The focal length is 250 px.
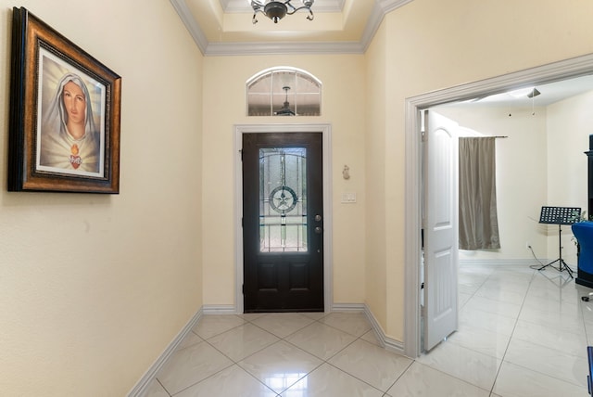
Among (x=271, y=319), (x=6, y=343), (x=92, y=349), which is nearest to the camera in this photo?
(x=6, y=343)

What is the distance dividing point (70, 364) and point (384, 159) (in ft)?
7.98

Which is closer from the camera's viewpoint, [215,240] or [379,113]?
[379,113]

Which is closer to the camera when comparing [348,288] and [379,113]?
[379,113]

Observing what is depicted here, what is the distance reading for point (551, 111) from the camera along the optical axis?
4.59m

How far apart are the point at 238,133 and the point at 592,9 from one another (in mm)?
2725

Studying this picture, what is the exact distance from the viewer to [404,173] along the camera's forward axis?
2.08 metres

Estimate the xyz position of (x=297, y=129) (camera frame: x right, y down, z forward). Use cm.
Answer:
(2, -80, 284)

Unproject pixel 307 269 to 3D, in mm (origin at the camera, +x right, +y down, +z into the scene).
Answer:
(126, 837, 2900)

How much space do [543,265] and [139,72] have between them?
21.9ft

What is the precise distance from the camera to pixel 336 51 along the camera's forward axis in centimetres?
282

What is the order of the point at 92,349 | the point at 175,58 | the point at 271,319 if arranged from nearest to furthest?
1. the point at 92,349
2. the point at 175,58
3. the point at 271,319

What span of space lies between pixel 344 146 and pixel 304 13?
1.44 m

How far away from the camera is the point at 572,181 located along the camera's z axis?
427 cm

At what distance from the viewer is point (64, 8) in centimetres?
111

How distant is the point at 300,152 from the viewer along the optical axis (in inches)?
114

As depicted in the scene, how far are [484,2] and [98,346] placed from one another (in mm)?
3154

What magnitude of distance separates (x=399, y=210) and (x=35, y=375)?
2.33 meters

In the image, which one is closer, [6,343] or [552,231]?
[6,343]

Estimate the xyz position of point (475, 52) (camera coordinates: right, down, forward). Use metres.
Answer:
(1.25, -1.01, 1.71)

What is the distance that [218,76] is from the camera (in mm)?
2824

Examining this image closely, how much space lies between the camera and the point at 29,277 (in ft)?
3.19

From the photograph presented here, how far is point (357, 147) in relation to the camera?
2.84 m
